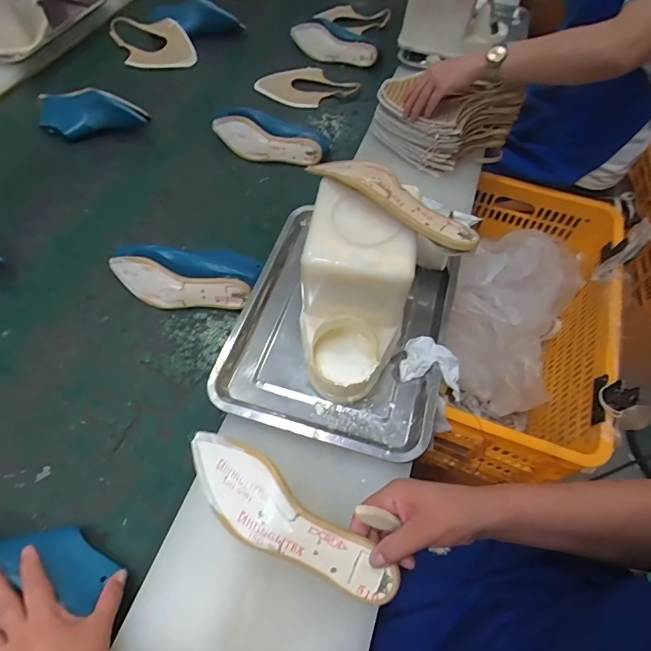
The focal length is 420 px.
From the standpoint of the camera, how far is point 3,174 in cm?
89.0

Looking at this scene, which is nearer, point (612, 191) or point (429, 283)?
point (429, 283)

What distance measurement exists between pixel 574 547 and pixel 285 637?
0.295 metres

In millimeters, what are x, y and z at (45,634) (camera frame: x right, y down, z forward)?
(-262, 289, 392)

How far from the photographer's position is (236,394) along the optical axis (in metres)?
0.560

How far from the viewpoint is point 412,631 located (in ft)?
1.490

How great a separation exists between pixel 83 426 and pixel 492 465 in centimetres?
71.4

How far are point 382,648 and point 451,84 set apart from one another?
848 millimetres

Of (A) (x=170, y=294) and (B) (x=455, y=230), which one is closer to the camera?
(B) (x=455, y=230)

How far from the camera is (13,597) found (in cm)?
42.3

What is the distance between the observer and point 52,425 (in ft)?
1.934

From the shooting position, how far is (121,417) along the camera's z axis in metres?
0.596

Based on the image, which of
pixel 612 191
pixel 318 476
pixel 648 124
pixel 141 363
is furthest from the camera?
pixel 612 191

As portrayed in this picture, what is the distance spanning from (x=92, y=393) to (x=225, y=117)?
2.088 ft

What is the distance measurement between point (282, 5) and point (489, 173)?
87.8 centimetres

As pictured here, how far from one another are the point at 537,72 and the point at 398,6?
0.779m

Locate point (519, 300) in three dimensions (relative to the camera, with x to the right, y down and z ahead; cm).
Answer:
(47.6, -6.2, 102.8)

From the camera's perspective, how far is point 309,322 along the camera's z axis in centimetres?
56.5

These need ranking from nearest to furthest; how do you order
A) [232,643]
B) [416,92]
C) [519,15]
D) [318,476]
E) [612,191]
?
[232,643] → [318,476] → [416,92] → [612,191] → [519,15]

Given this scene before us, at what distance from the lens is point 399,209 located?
479 millimetres

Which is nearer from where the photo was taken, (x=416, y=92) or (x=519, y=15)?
(x=416, y=92)

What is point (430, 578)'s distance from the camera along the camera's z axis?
47.6cm

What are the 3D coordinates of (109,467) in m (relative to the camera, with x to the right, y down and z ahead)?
(-0.289, 0.190, 0.559)
